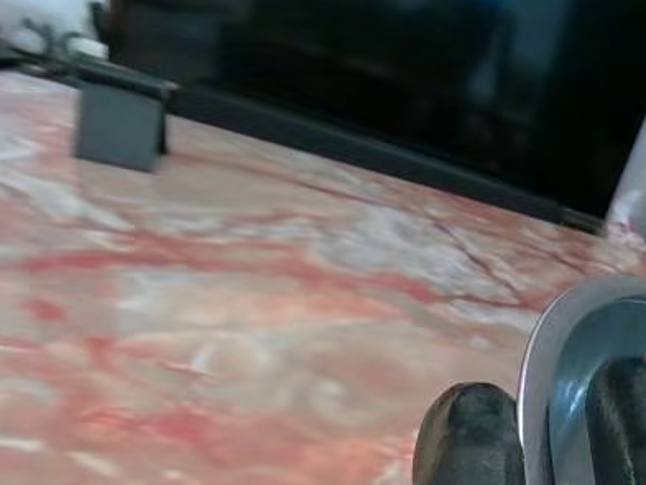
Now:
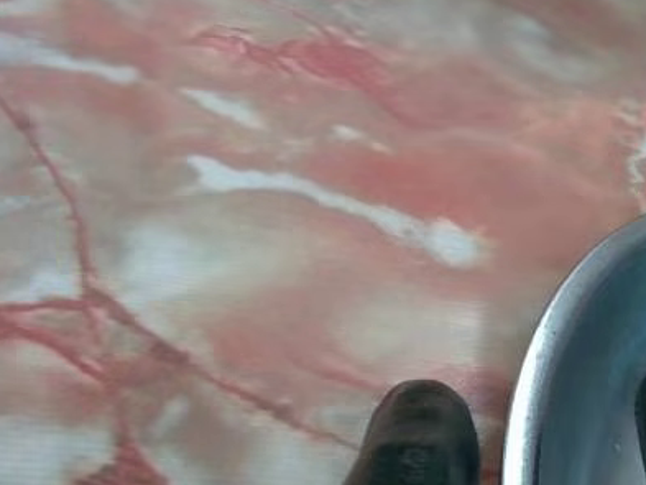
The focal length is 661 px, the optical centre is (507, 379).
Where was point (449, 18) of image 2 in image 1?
[274, 388]
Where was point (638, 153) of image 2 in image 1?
[384, 475]
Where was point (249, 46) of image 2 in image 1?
[122, 420]
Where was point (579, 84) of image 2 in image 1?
[356, 428]
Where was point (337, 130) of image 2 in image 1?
[166, 474]
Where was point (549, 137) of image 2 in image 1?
[320, 468]
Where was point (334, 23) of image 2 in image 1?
[188, 399]
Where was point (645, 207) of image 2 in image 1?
out of view
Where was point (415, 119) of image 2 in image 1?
[224, 462]
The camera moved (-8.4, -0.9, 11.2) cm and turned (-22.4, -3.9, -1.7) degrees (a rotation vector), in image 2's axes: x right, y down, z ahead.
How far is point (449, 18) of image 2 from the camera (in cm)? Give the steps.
Match in image 1: (274, 388)
Lens distortion: small
With the camera's turn undone = (274, 388) rotated by (22.4, 3.9, 1.7) degrees = (312, 113)
Shift in x = 312 - 449 = -137 px
Pixels from centre = 312 - 507 = -195 px
Depth = (focal length × move right - pixels from centre × move ahead) / shift = (661 × (-8.4) - (-195) × 11.2) / (-137) = (-5552.4 - (-2184)) / (-137) = -3368.4 / (-137) = 24.6 cm
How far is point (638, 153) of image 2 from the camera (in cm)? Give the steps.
Match in image 1: (384, 475)
Lens distortion: small
With the camera's turn undone = (384, 475) rotated by (22.4, 3.9, 1.7) degrees = (430, 210)
Shift in x = 430 - 638 = -208 px
Pixels from centre = 430 - 507 = -77 px
Depth = (focal length × move right - pixels from centre × move ahead) / shift = (661 × (-8.4) - (-77) × 11.2) / (-208) = (-5552.4 - (-862.4)) / (-208) = -4690 / (-208) = 22.5 cm
